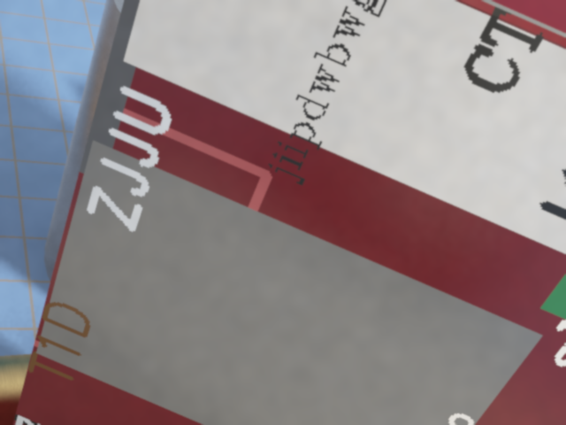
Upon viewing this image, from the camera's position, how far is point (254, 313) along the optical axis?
15.7cm

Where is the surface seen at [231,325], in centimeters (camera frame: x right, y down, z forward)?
(-0.9, 1.9, 15.9)

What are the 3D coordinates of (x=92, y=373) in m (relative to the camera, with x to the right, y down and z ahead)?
(-0.035, 0.029, 0.174)

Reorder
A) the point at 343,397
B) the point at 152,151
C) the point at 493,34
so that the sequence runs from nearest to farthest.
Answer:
the point at 493,34, the point at 152,151, the point at 343,397

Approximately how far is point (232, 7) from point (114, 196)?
3.9cm

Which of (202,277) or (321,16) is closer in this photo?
(321,16)

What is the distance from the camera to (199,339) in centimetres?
16.3

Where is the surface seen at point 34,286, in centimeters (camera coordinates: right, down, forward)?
(-8.3, 2.5, 31.6)

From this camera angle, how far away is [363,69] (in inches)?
4.99

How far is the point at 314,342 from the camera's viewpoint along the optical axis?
157 millimetres

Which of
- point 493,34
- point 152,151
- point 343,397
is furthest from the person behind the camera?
point 343,397

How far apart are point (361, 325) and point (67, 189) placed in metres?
0.170

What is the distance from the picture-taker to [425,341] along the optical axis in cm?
15.2

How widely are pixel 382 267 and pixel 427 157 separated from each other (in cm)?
2.1

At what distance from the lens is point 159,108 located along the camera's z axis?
5.43 inches

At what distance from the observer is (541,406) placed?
0.505 ft

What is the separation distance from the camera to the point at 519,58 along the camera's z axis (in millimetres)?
121

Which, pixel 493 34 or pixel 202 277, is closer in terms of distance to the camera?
pixel 493 34

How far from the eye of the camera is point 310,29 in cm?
12.5

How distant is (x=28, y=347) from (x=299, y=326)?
0.165 metres

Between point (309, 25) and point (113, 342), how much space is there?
0.073 meters
